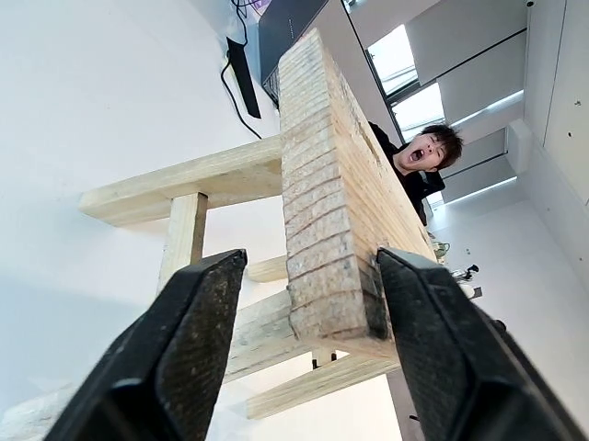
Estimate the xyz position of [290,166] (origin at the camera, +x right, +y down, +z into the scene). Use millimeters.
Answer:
(-5, -30, 118)

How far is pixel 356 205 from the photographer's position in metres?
0.10

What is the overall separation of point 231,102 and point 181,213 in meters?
0.46

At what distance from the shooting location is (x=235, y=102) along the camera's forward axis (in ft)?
1.81

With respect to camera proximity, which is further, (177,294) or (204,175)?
(204,175)

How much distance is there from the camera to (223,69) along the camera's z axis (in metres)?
0.56

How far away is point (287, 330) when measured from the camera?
4.40 inches

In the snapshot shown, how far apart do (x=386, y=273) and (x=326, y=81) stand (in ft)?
0.32

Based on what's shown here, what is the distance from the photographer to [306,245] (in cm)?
9.4

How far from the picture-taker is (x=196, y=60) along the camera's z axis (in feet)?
1.63

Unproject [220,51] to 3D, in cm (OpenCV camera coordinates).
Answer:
(-17.3, -39.5, 59.2)

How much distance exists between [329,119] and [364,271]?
6.9 cm

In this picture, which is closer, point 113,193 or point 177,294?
point 177,294

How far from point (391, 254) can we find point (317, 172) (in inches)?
1.72

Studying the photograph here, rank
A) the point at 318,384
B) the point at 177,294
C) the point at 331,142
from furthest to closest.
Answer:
the point at 318,384
the point at 331,142
the point at 177,294

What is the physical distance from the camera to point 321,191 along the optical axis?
0.10 m

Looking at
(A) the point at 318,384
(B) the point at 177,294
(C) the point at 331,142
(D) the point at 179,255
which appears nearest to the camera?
(B) the point at 177,294

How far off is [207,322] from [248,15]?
1.01 m

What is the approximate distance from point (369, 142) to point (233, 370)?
0.15m

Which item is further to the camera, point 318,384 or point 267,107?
point 267,107

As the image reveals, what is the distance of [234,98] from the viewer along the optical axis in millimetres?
553

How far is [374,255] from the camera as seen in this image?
99 millimetres

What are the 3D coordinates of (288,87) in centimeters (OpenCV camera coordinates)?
(-0.7, -7.8, 14.4)
